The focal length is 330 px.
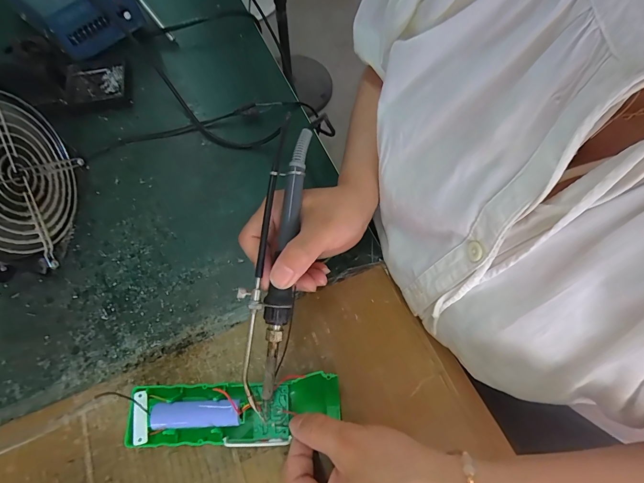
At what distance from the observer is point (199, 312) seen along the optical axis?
309 mm

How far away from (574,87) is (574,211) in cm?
6.0

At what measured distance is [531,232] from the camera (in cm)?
18.8

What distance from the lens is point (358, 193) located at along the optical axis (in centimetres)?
27.0

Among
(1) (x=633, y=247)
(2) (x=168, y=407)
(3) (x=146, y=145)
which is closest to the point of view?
(1) (x=633, y=247)

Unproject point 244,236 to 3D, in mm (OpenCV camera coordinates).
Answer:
(-58, -4, 247)

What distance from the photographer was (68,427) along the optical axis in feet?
0.853

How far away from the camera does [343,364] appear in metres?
0.286

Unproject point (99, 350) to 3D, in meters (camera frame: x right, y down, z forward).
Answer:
(-0.194, 0.095, 0.291)

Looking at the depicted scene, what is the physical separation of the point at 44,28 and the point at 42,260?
0.798 feet

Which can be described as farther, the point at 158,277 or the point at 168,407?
the point at 158,277

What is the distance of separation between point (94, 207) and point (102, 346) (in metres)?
0.142

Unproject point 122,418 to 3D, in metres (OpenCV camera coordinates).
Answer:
(-0.159, 0.141, 0.265)

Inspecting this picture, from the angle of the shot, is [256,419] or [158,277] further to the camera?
[158,277]

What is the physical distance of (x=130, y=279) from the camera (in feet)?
1.043

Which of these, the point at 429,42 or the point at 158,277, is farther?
the point at 158,277

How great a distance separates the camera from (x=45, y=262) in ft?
0.976

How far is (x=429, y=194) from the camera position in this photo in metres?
0.230

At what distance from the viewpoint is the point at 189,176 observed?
365 millimetres

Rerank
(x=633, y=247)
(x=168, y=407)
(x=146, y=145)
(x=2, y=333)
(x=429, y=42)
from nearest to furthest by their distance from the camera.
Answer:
(x=633, y=247) < (x=429, y=42) < (x=168, y=407) < (x=2, y=333) < (x=146, y=145)

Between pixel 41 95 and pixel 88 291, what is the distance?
0.670 feet

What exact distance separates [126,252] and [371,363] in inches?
10.10

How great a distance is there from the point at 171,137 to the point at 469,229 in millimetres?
333
